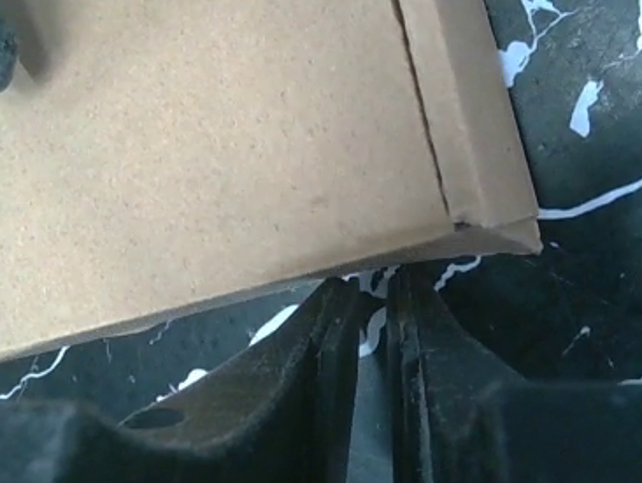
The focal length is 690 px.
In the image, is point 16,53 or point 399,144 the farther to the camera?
point 16,53

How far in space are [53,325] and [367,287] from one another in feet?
0.210

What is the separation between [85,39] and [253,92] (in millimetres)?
33

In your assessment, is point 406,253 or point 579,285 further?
point 579,285

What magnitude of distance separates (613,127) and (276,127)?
0.070 meters

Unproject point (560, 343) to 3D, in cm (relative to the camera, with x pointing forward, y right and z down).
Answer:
(14.1, 5.0, 2.1)

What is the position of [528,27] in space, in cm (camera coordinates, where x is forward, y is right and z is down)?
(13.6, 4.3, -4.4)

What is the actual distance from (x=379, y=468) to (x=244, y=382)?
0.081 metres

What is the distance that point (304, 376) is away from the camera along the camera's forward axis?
0.101 metres

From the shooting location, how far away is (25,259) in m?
0.129

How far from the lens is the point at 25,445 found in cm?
3.6

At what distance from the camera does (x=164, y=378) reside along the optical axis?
0.185 meters

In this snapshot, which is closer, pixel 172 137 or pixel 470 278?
pixel 172 137

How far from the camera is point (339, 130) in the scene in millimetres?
100

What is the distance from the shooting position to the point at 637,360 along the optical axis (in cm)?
13.4

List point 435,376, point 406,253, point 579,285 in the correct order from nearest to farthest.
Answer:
point 435,376 → point 406,253 → point 579,285

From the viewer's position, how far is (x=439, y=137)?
0.094 metres

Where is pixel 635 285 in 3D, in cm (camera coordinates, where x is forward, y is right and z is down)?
(13.3, 6.3, 0.9)

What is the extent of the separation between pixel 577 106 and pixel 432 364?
72 millimetres

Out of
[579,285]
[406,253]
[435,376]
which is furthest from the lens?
[579,285]

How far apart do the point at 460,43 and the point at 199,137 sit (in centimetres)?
4.3

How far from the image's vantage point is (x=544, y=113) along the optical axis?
137mm

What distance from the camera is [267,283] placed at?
0.358 feet
